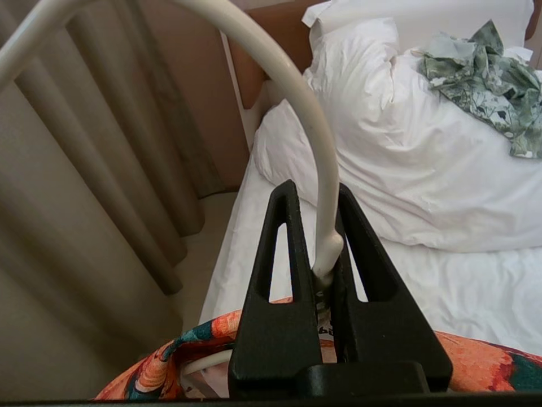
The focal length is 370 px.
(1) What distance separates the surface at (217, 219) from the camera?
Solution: Approx. 223.5cm
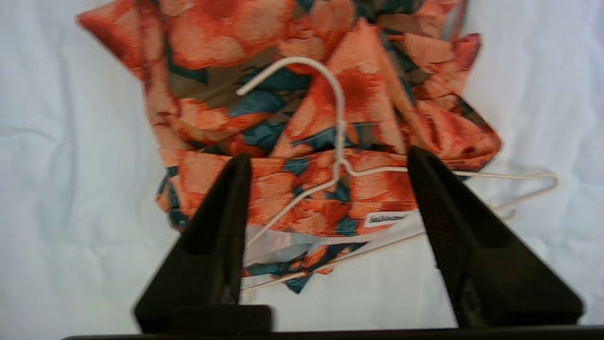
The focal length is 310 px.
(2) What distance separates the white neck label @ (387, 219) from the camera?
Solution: Approx. 29.1cm
